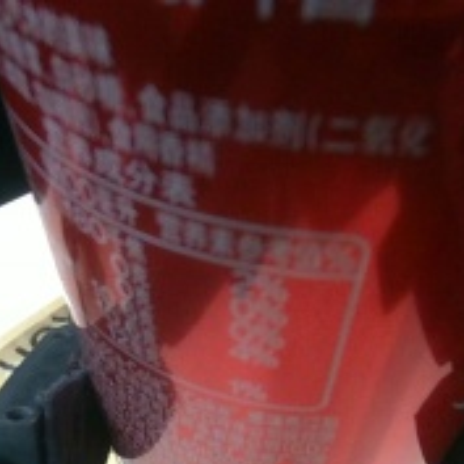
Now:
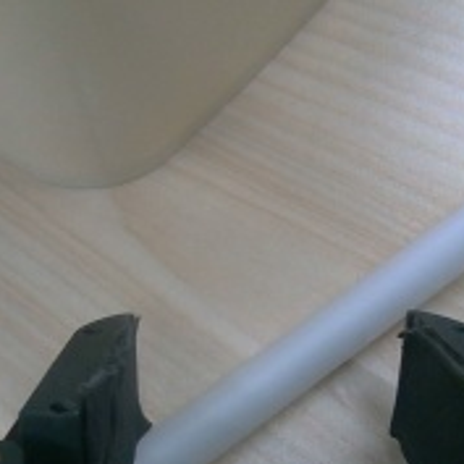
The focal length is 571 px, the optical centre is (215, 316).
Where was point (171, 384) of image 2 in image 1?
out of view
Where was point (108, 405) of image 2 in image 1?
on the gripper
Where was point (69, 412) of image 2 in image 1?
on the gripper
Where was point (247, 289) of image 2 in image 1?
out of view
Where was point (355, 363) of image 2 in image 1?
out of view
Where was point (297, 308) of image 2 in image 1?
out of view
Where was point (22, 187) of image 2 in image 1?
out of view
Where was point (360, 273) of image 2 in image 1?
out of view
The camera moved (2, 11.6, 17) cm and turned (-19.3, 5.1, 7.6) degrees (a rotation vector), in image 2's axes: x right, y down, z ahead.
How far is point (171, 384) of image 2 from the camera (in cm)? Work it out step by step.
In image 1: out of view, so can't triangulate
Depth ≈ 11.8 cm
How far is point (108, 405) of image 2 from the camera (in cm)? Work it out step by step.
In image 1: it moves with the camera, so can't triangulate
Depth ≈ 7.7 cm
